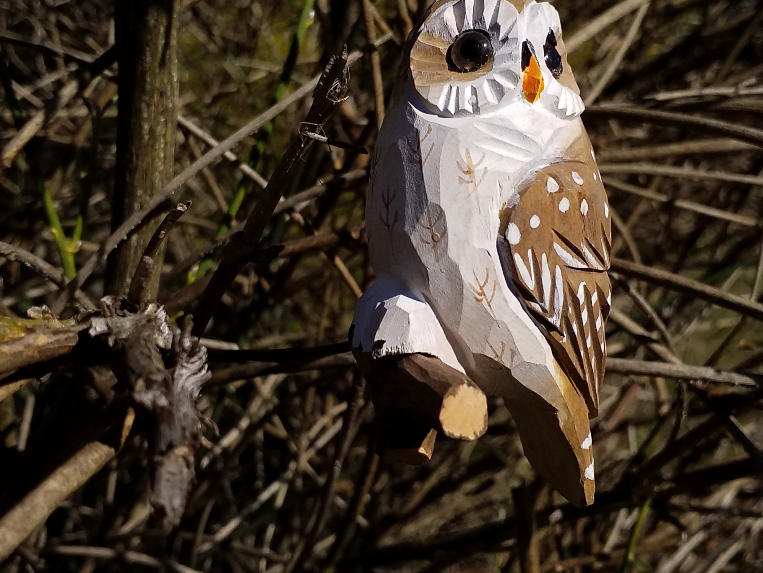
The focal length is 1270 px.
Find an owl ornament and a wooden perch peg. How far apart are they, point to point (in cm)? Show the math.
Owl ornament: pixel (488, 233), depth ~ 23.7 cm
Wooden perch peg: pixel (421, 405), depth ~ 22.8 cm
Gap across the image ~ 3.3 cm
Depth gap = 23.7 - 22.8 = 0.9 cm
Straight-line distance = sqrt(gap across the image**2 + depth gap**2) = sqrt(3.3**2 + 0.9**2) = 3.4 cm
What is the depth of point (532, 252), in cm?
23.8
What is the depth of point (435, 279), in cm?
23.4
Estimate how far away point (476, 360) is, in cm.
23.7
